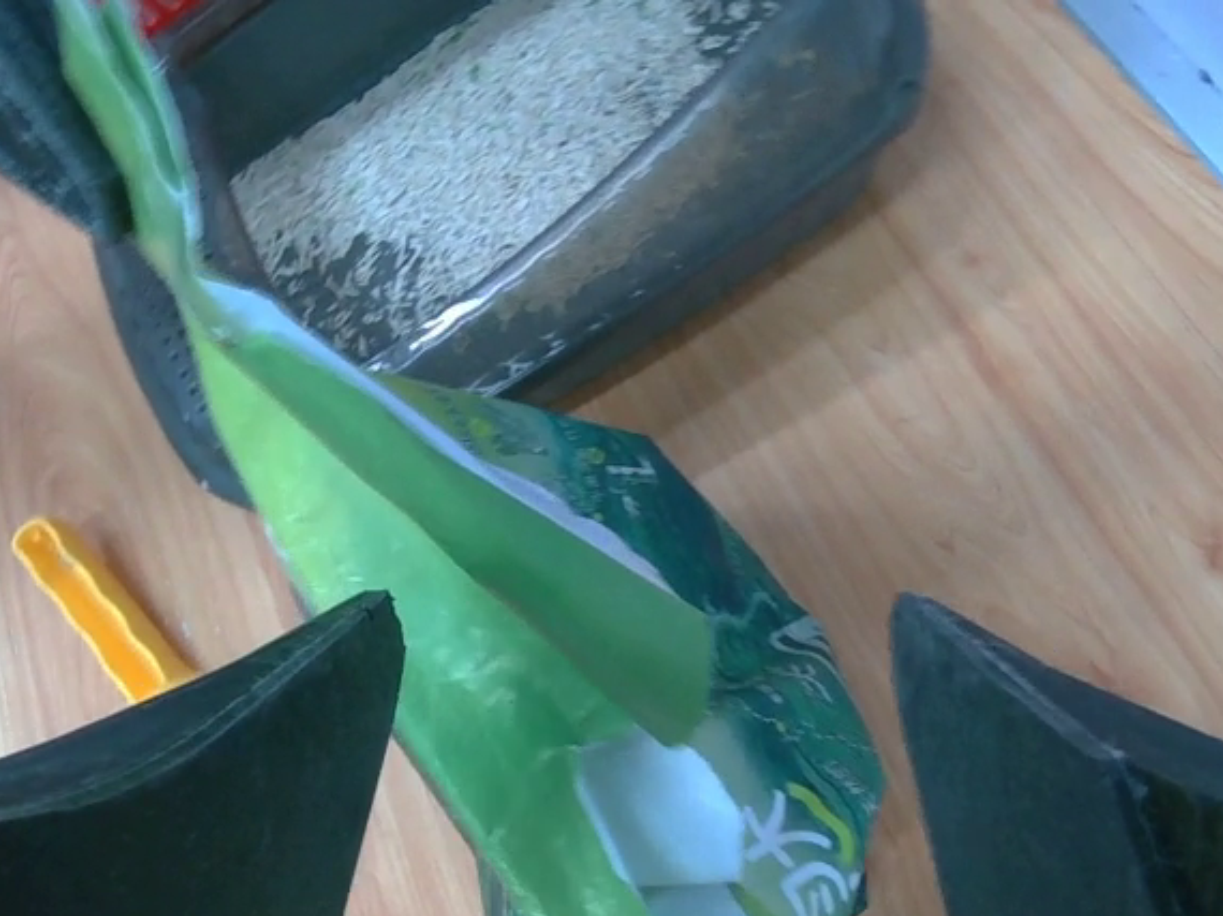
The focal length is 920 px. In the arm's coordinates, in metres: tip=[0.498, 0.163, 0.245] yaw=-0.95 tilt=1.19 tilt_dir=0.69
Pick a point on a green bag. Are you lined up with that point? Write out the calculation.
Green bag: at (593, 728)
Spot straight below the gripper: (613, 620)
Error right in the picture ≈ -0.007 m
Error up in the picture ≈ -0.016 m
Picture right, in the arm's axes = (cos(yaw), sin(yaw)) = (cos(-0.95), sin(-0.95)) = (0.582, -0.813)
Picture up, in the arm's axes = (-sin(yaw), cos(yaw)) = (0.813, 0.582)
Move = error right × picture right + error up × picture up = -0.007 × (0.582, -0.813) + (-0.016) × (0.813, 0.582) = (-0.017, -0.004) m
New position = tip + move = (0.498, 0.163) + (-0.017, -0.004) = (0.481, 0.159) m
Distance to move = √((-0.017)² + (-0.004)²) = 0.017 m
Lined up (within 0.02 m)? 0.017 < 0.02, so yes
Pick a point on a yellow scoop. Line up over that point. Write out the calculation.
Yellow scoop: at (74, 578)
Spot straight below the gripper: (613, 620)
Error right in the picture ≈ -0.320 m
Error up in the picture ≈ 0.075 m
Picture right, in the arm's axes = (cos(yaw), sin(yaw)) = (cos(-0.95), sin(-0.95)) = (0.582, -0.813)
Picture up, in the arm's axes = (-sin(yaw), cos(yaw)) = (0.813, 0.582)
Move = error right × picture right + error up × picture up = -0.320 × (0.582, -0.813) + 0.075 × (0.813, 0.582) = (-0.125, 0.304) m
New position = tip + move = (0.498, 0.163) + (-0.125, 0.304) = (0.373, 0.467) m
Distance to move = √((-0.125)² + 0.304²) = 0.329 m
Lined up to begin with (within 0.02 m)? 0.329 ≥ 0.02, so no
